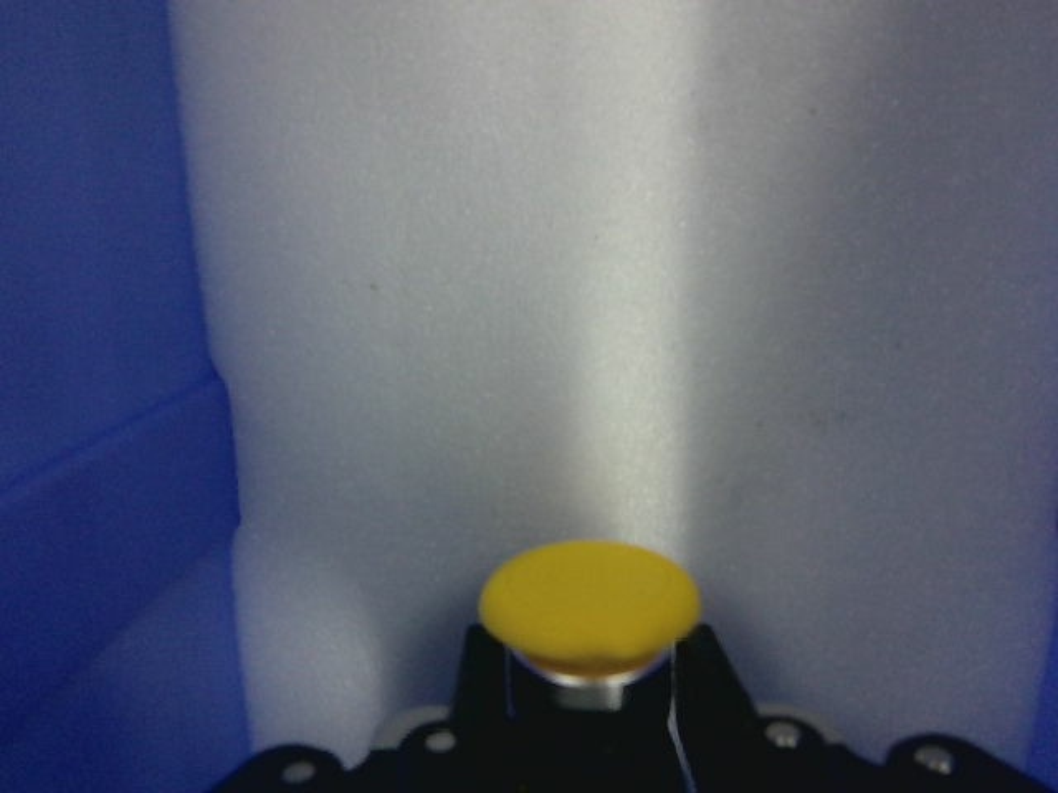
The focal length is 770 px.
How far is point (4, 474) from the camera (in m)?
0.098
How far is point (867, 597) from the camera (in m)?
0.162
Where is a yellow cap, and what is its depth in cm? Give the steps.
Location: (586, 607)
Endpoints: (480, 608), (698, 608)
Size in the image = 698 - 480 = 218 px
Real size: about 4.1 cm
Depth = focal length * real size / size in the image = 770 * 4.1 / 218 = 14.5 cm
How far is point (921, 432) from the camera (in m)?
0.153
